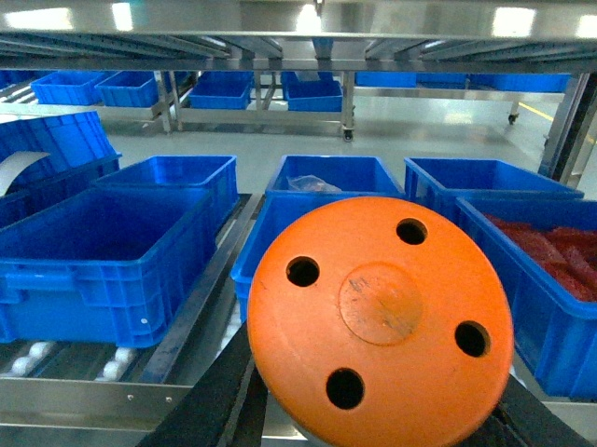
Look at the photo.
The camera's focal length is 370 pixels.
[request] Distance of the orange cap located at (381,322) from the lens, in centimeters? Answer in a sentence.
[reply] In camera coordinates, the orange cap located at (381,322) has a depth of 6.4cm.
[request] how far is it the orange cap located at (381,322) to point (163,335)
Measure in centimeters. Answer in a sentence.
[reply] The 3D distance between the orange cap located at (381,322) and point (163,335) comes to 64.9cm.
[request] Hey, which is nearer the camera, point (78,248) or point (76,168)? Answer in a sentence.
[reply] Of point (78,248) and point (76,168), the shallower in depth is point (78,248).
